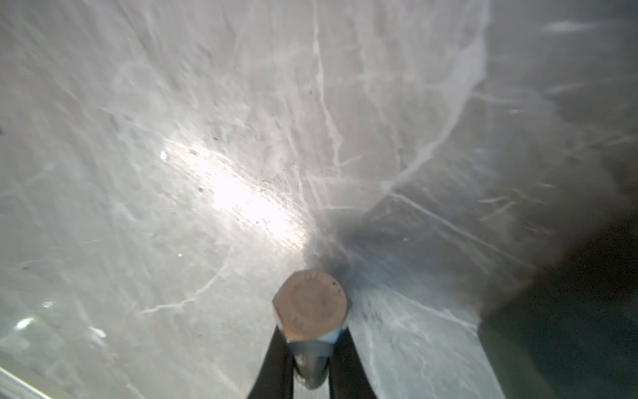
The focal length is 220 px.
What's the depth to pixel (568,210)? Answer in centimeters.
8 cm
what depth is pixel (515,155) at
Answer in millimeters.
76 mm
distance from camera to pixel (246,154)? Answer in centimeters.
9 cm
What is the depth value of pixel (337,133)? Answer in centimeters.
8 cm
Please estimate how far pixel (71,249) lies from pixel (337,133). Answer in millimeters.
174 mm
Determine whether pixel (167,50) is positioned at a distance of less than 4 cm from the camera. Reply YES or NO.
NO
